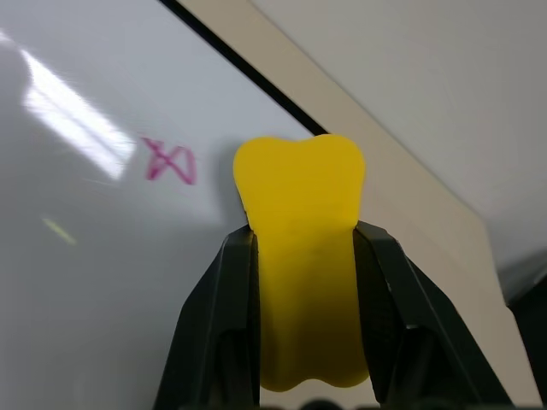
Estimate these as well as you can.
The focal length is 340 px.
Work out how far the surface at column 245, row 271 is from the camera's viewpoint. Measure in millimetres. 74
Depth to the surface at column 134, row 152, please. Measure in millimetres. 107
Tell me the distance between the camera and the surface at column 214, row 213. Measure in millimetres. 112
